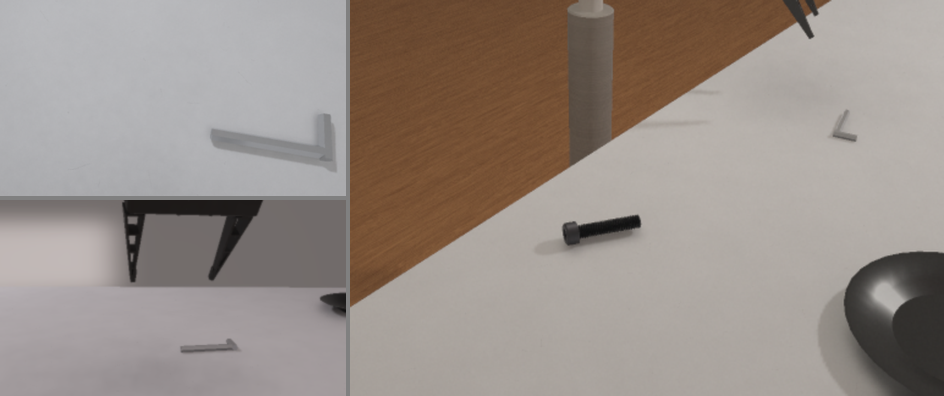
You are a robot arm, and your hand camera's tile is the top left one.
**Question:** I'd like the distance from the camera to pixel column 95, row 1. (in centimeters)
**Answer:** 29.6 cm

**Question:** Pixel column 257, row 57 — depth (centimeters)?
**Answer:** 28.1 cm

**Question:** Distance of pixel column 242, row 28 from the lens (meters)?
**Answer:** 0.292 m

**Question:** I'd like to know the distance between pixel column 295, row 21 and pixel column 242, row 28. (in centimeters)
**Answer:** 4.6 cm

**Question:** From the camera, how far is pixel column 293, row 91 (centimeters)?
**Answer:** 27.1 cm

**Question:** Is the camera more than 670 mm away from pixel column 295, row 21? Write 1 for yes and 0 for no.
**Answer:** 0

